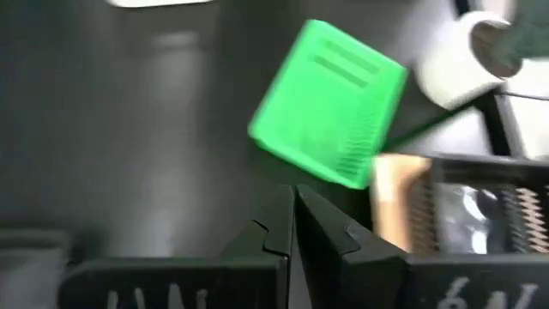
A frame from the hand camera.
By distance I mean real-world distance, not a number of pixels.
The Euclidean distance from the point at (503, 69) to the point at (492, 144) measures 106 mm.
From the look of it, the point at (492, 144) is 372 mm from the camera.
Straight-line distance, the point at (81, 219) to the point at (507, 176): 401 mm.
